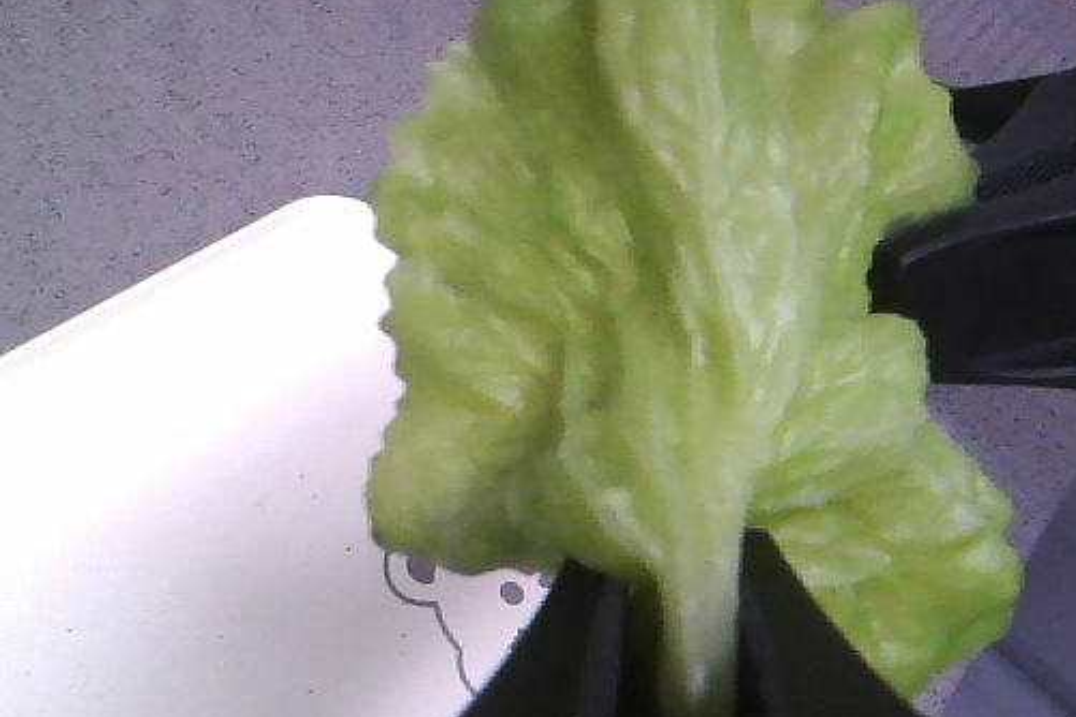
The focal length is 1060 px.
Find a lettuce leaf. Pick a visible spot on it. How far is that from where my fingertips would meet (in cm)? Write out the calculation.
Where the fingertips would meet: at (664, 604), depth ≈ 12.0 cm
Lettuce leaf: at (641, 192), depth ≈ 11.8 cm
Forward = object depth - fingertip depth = 11.8 - 12.0 = -0.2 cm
Right of the fingertips ≈ -0.3 cm
Down from the fingertips ≈ -4.7 cm
Total distance = √(forward² + right² + down²) = √((-0.2)² + (-0.3)² + (-4.7)²) = 4.7 cm
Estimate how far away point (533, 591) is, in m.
0.45
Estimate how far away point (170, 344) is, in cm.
45.5
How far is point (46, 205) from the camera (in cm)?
48.1
